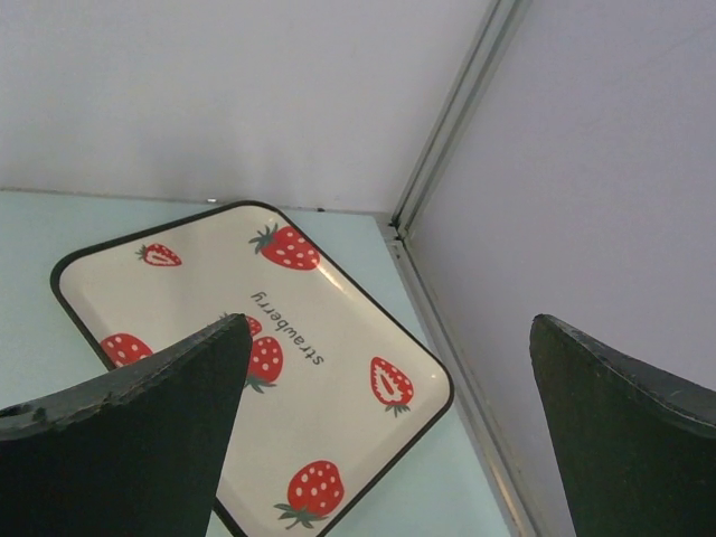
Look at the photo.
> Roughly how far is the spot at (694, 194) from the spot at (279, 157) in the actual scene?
Just about 45.1 cm.
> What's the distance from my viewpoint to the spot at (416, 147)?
65.9 cm.
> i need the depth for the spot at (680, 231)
35.6 cm.
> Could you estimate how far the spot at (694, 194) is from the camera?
It's roughly 34.6 cm from the lens.
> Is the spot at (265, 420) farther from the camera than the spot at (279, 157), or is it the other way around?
The spot at (279, 157) is farther.
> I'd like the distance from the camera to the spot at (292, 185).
Looks like 65.0 cm.
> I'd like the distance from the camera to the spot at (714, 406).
7.4 cm, roughly.
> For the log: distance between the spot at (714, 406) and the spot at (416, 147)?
Somewhere around 61.5 cm.
